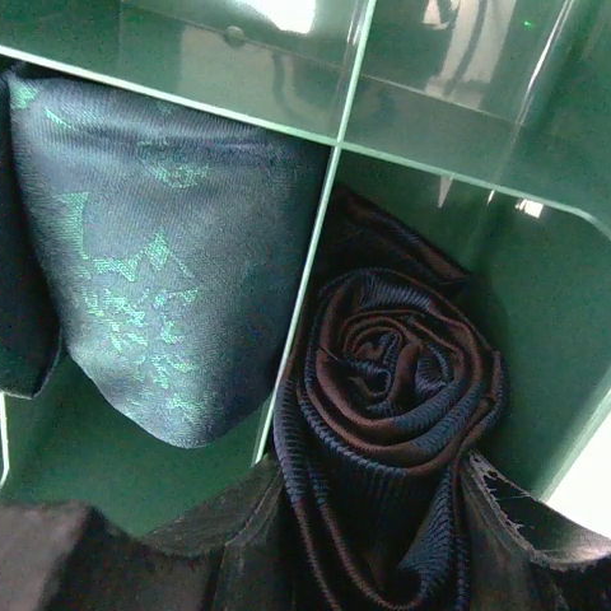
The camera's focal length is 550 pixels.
Determine the axial distance between the fingertips and the green compartment organizer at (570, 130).
A) 10.9 centimeters
B) 2.3 centimeters
C) 5.0 centimeters
D) 23.8 centimeters
Answer:
C
Side of the green compartment organizer with respect to the end effector: left or right?
A) left
B) right
Answer:
B
